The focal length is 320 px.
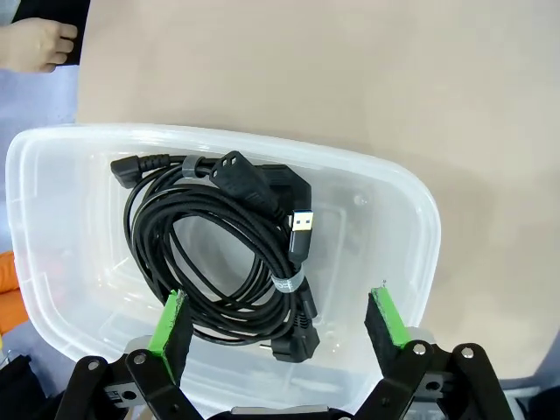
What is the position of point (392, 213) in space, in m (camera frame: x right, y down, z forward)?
(0.097, -0.001, 0.262)

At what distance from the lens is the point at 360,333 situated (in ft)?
0.965

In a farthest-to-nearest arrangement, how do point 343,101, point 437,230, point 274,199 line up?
point 343,101 → point 274,199 → point 437,230

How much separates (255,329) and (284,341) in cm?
2.7

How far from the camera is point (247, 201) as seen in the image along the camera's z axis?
0.195 meters

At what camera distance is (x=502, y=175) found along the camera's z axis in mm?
232

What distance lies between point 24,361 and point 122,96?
288.3 centimetres

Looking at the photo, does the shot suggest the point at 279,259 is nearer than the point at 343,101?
Yes

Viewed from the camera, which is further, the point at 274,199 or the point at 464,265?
the point at 464,265

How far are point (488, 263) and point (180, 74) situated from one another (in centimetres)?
34.1

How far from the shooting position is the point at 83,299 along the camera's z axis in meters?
0.301

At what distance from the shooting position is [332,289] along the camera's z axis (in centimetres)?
28.6

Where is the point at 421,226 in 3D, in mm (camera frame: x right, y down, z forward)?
(72, 6, 150)

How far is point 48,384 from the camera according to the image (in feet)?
6.350

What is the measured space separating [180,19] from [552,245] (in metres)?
0.430

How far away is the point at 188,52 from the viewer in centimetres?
26.3

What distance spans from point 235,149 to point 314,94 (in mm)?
122

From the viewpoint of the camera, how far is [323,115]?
0.254 meters

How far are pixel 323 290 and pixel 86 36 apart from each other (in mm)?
385

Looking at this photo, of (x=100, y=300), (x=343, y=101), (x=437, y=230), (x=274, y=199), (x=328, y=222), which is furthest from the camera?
(x=100, y=300)

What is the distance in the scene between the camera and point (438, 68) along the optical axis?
223 mm

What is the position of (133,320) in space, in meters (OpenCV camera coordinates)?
(-0.154, 0.111, 0.298)

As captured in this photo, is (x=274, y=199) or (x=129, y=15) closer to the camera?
(x=274, y=199)
